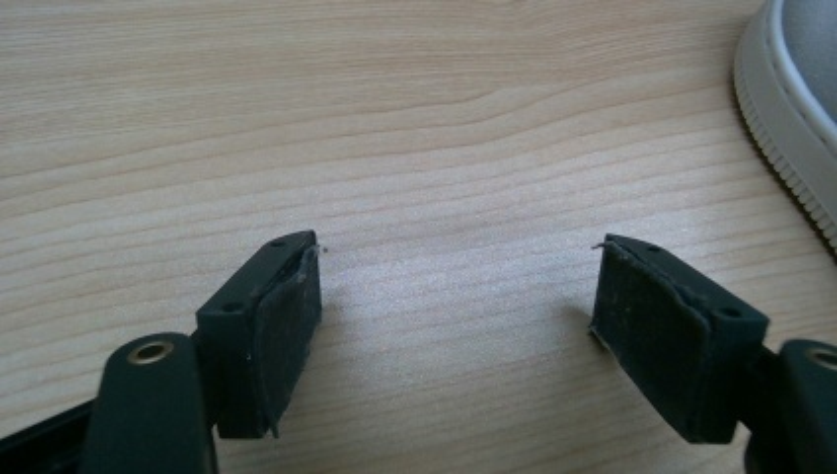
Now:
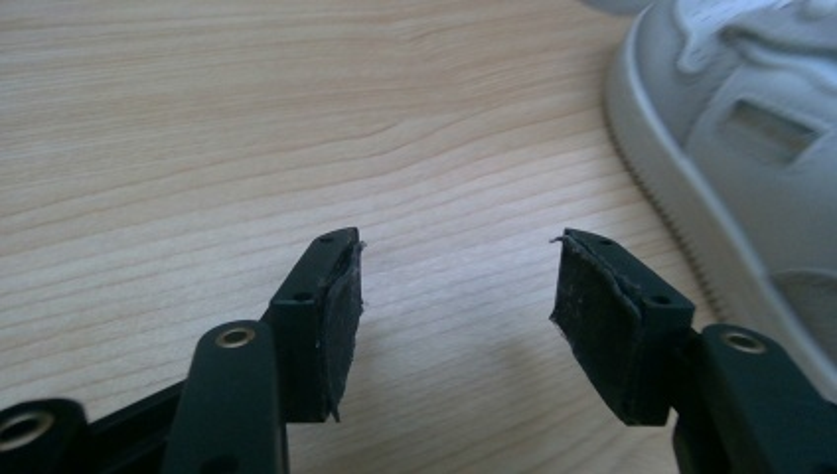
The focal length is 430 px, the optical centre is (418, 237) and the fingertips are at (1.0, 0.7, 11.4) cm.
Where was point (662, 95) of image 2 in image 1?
[818, 69]
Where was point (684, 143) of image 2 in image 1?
out of view
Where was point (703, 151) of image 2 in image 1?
out of view
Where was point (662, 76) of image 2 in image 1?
[821, 46]
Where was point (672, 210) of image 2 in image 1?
[818, 205]
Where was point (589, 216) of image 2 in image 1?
[710, 206]
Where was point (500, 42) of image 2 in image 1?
[608, 9]
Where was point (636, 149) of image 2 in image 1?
[774, 132]
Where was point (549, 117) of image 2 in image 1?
[666, 93]
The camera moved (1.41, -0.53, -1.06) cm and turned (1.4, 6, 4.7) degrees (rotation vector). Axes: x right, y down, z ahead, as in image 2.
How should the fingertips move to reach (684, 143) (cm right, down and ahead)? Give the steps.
Same point in image 1: out of view, so can't triangulate
Depth ≈ 12.8 cm
Right of the camera = (x - centre x) * depth / focal length = (684 - 418) * 12.8 / 430 = 7.9 cm
Down from the camera = (y - centre y) * depth / focal length = (143 - 237) * 12.8 / 430 = -2.8 cm
From the fingertips = (right, down, depth) - fingertips = (7.9, -2.8, 12.8) - (1.0, 0.7, 11.4) = (6.9, -3.5, 1.4) cm
Would the fingertips close on that exact spot? no
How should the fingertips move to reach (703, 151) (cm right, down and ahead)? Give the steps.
Same point in image 1: out of view, so can't triangulate
Depth ≈ 12.2 cm
Right of the camera = (x - centre x) * depth / focal length = (703 - 418) * 12.2 / 430 = 8.1 cm
Down from the camera = (y - centre y) * depth / focal length = (151 - 237) * 12.2 / 430 = -2.4 cm
From the fingertips = (right, down, depth) - fingertips = (8.1, -2.4, 12.2) - (1.0, 0.7, 11.4) = (7.1, -3.1, 0.8) cm
Would the fingertips close on that exact spot? no
